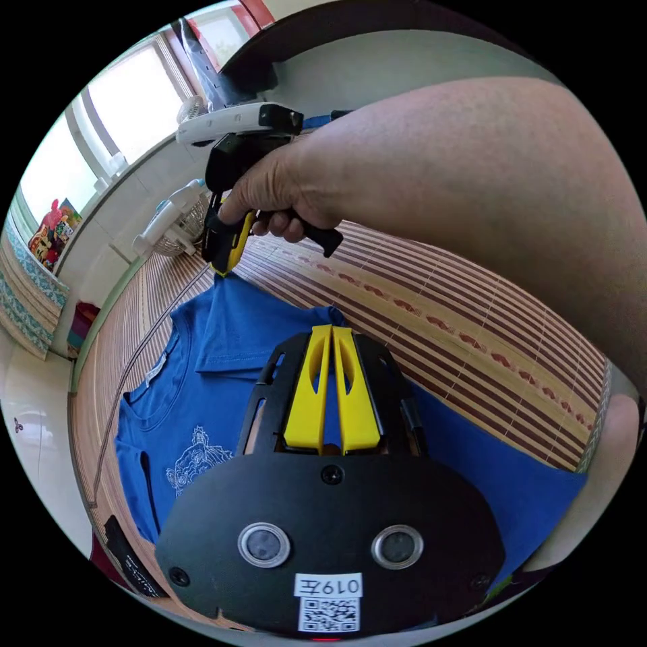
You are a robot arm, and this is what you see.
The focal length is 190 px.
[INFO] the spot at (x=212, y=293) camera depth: 37 centimeters
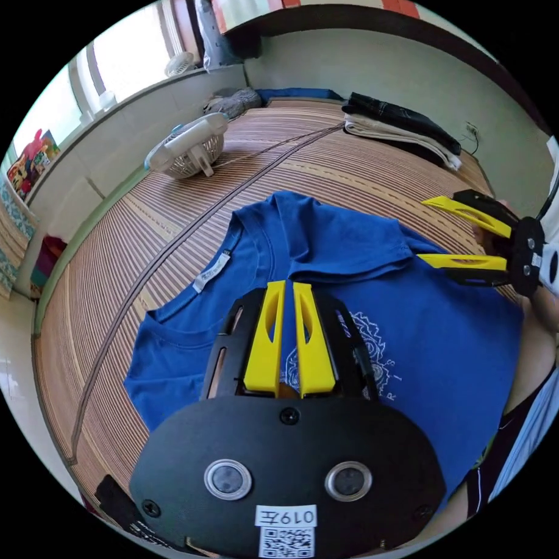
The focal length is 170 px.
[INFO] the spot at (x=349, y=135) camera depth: 57 centimeters
